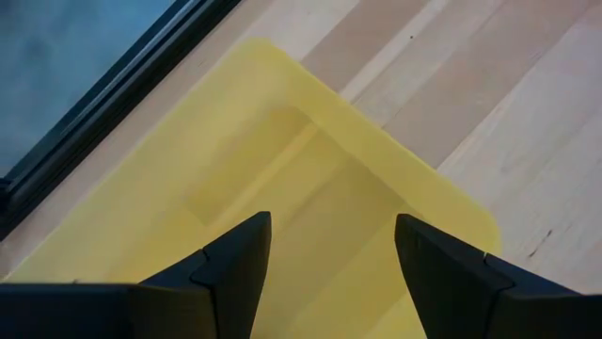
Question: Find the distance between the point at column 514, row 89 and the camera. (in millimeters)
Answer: Somewhere near 210 mm.

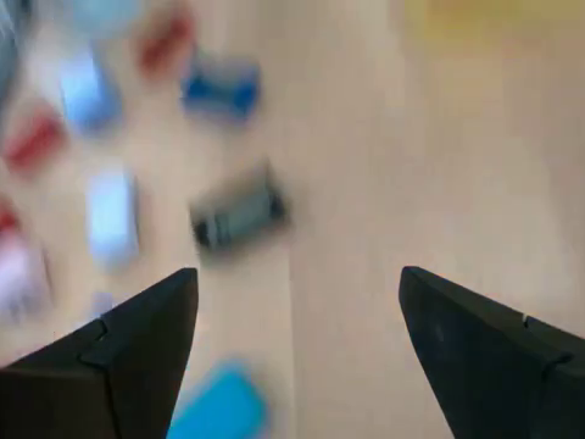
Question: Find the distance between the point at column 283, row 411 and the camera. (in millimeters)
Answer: Somewhere near 209 mm.

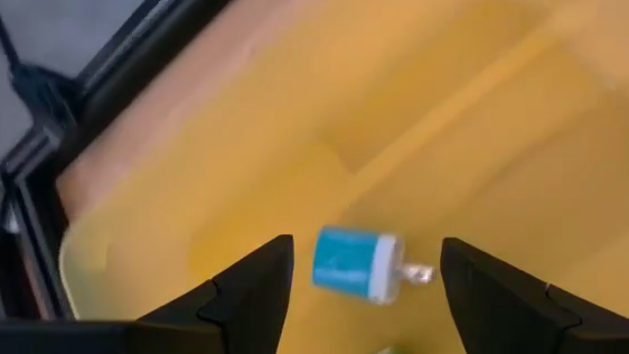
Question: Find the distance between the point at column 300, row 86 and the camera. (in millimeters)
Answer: Somewhere near 209 mm.

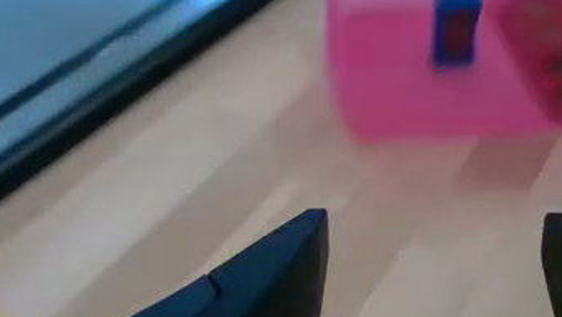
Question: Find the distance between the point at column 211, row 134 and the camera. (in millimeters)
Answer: Somewhere near 405 mm.

